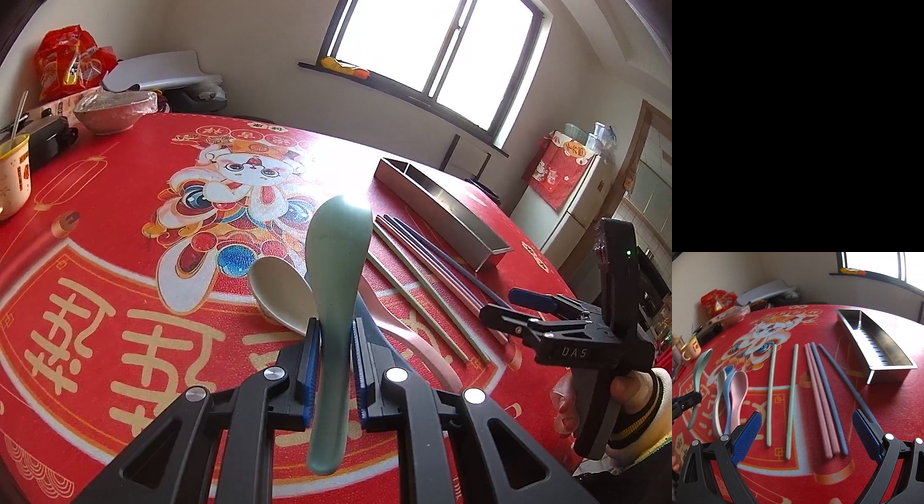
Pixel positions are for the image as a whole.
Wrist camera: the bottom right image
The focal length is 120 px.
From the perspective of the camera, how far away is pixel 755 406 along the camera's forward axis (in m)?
0.177

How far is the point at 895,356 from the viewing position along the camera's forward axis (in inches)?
6.90

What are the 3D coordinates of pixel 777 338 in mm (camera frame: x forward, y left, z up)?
(314, 56, 107)

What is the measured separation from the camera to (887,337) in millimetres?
192

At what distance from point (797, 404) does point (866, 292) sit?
4.207ft

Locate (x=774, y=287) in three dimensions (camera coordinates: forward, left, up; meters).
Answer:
(0.975, 0.260, 0.941)

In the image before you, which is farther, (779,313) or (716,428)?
(779,313)

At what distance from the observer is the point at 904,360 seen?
0.485 ft

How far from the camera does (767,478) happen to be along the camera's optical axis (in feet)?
0.334

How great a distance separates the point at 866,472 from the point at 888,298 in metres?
1.381

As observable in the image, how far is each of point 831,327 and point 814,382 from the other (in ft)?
0.705

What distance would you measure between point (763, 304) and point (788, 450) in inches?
39.55

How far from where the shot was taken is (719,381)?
0.713ft

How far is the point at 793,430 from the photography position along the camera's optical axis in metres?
0.143

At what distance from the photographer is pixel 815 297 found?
106.6 cm

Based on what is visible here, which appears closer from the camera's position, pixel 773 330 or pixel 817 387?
pixel 817 387
